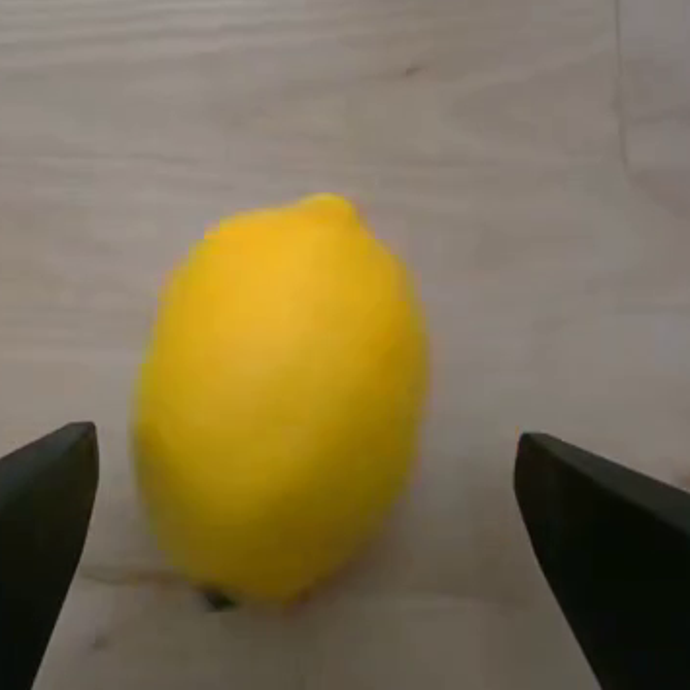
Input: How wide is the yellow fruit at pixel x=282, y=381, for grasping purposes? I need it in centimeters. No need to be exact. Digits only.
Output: 5
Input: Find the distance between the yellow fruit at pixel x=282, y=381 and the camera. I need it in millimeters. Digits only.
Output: 93
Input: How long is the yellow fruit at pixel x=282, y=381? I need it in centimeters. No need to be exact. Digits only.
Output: 7
